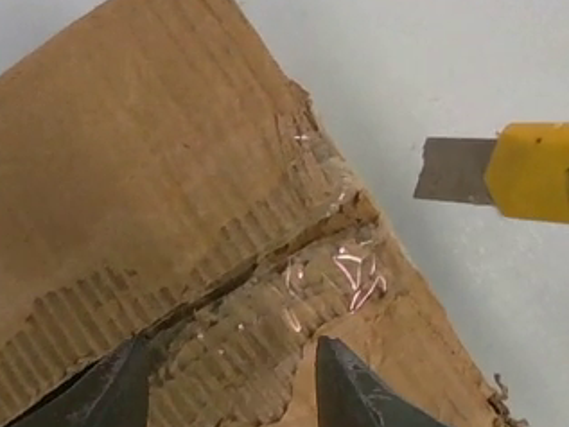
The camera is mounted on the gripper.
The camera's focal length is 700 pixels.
### What's the distance to point <245, 203> from the camera position?
0.162 meters

### 0.07 meters: is point <65, 162> farther than that from the camera? Return a boolean.
true

### What distance separates point <234, 95> from the camera?
0.163 meters

### Distance, point <295, 243> to point <298, 226>?
0.004 meters

